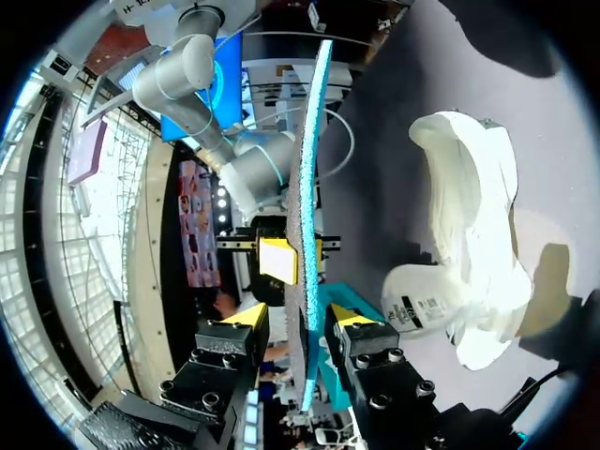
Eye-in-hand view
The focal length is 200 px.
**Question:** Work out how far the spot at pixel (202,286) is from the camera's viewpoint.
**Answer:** about 16.8ft

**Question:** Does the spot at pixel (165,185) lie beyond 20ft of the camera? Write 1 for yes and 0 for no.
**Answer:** 0

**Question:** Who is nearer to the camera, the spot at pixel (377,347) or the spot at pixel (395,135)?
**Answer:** the spot at pixel (377,347)

